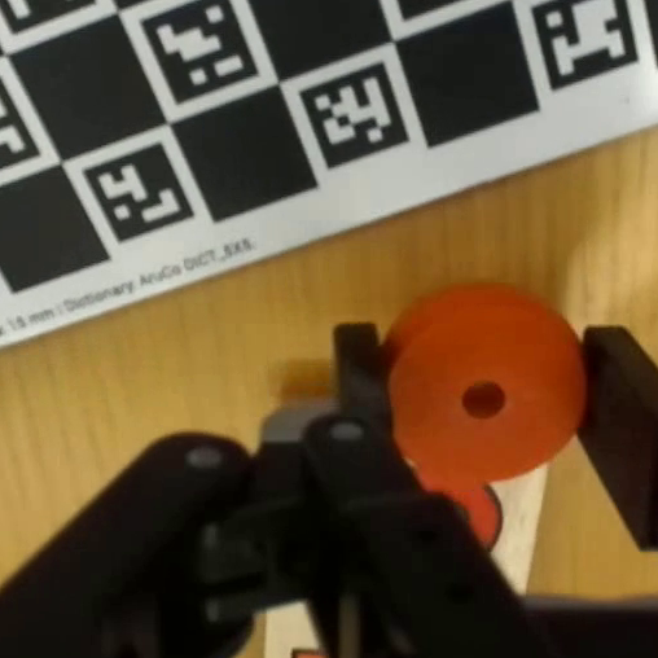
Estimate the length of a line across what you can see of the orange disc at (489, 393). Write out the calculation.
True span: about 3.6 cm
Edge pixels: (443, 288), (525, 473)
Apparent span = sqrt((525 - 443)^2 + (473 - 288)^2) = 202 px
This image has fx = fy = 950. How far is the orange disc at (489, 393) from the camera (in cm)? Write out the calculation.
Distance = focal length * true span / apparent span = 950 * 3.6 / 202 = 16.9 cm
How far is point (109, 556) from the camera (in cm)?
10.0
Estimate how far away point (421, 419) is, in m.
0.162
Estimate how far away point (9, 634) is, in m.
0.089
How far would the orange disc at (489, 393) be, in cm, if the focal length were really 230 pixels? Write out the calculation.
Distance = focal length * true span / apparent span = 230 * 3.6 / 202 = 4.1 cm
